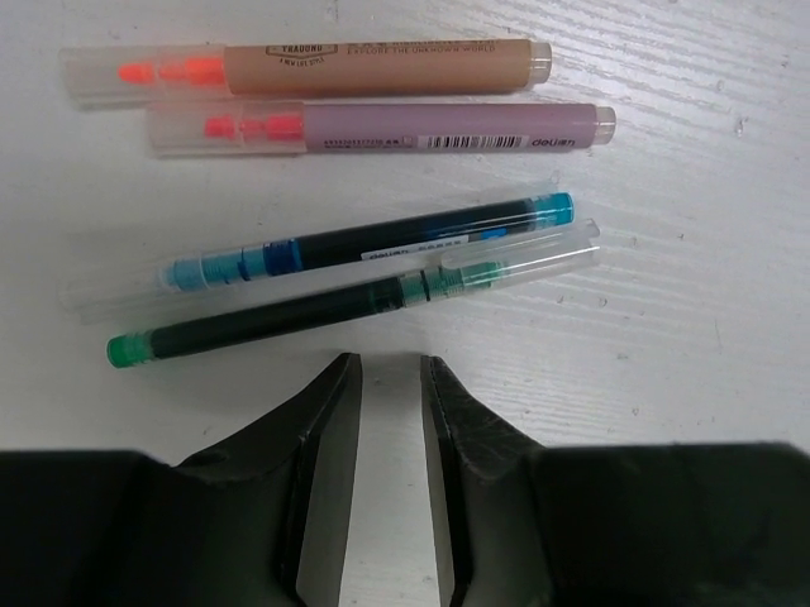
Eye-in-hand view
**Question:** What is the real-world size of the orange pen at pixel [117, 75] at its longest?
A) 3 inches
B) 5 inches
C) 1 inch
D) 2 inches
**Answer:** B) 5 inches

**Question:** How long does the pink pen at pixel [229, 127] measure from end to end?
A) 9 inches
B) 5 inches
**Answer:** B) 5 inches

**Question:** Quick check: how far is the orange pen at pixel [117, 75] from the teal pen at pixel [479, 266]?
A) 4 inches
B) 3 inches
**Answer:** A) 4 inches

